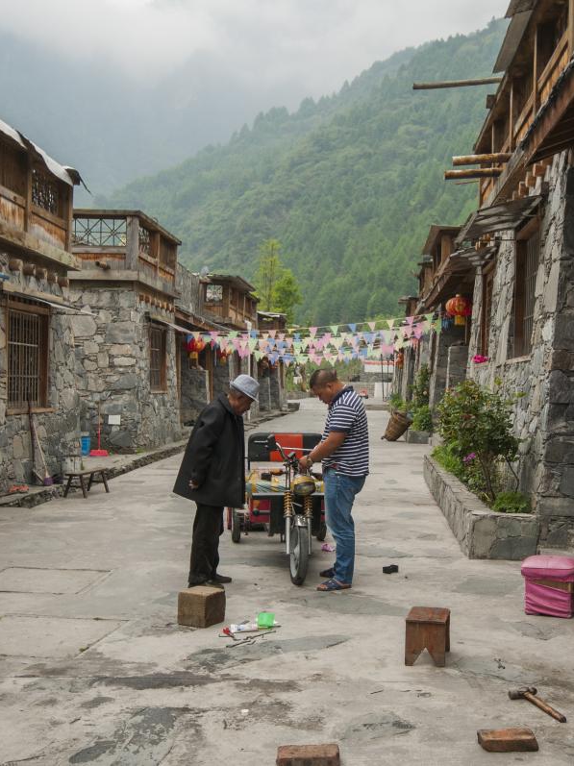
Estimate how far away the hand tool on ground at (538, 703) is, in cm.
423.4
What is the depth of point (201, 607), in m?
5.590
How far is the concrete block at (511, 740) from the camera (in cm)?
366.4
